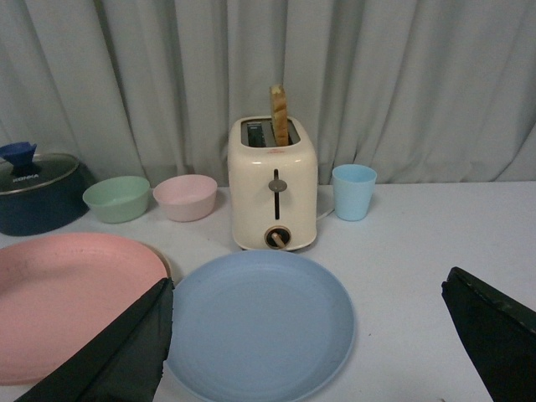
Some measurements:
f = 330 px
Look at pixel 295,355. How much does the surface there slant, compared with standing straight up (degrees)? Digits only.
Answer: 89
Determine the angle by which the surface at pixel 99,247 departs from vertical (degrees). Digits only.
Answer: 47
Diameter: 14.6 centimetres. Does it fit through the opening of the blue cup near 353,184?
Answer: No
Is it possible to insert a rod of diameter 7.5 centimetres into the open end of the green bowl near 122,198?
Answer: Yes
